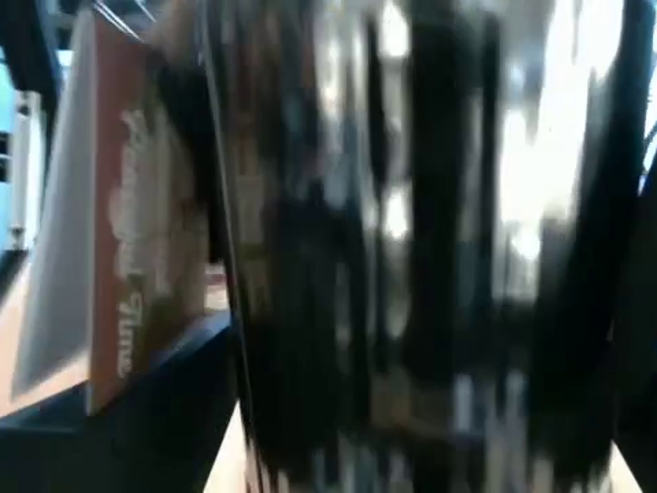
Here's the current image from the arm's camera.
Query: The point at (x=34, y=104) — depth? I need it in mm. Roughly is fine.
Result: 463 millimetres.
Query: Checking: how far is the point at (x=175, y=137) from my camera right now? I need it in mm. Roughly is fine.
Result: 81 millimetres.
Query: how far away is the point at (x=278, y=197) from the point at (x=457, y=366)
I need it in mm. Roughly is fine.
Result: 35 millimetres.
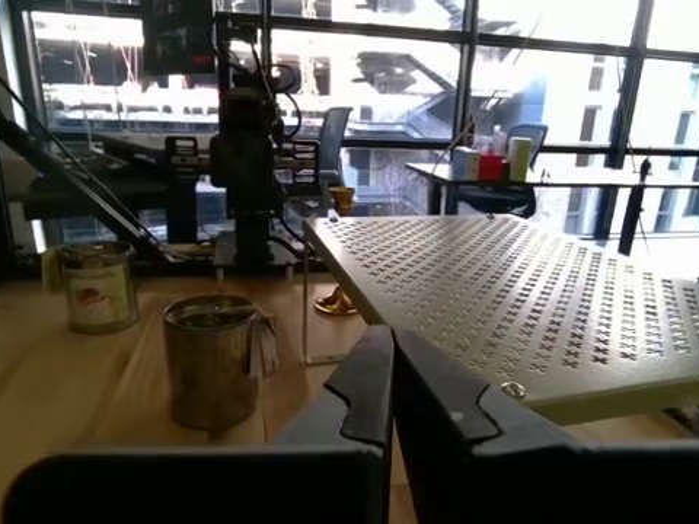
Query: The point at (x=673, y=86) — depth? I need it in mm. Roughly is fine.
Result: 4185 millimetres.
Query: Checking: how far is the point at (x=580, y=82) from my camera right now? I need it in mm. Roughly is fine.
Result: 3986 millimetres.
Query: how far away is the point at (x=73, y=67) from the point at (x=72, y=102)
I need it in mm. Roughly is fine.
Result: 217 millimetres.
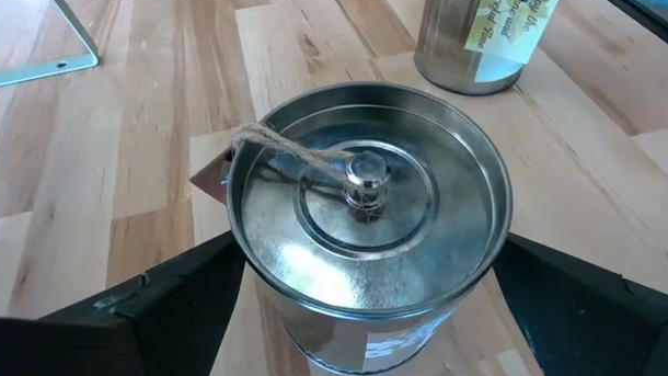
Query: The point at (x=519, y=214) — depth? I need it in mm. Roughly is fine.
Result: 190 millimetres.
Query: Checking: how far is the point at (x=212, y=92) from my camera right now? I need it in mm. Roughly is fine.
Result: 256 millimetres.
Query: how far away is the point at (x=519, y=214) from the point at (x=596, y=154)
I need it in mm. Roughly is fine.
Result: 72 millimetres.
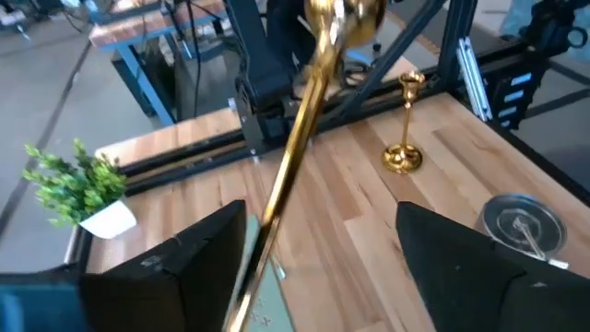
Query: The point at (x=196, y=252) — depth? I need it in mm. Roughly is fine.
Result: 66 millimetres.
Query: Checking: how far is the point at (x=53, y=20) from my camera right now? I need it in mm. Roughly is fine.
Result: 4366 millimetres.
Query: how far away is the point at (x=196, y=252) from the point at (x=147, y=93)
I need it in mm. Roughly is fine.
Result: 1696 millimetres.
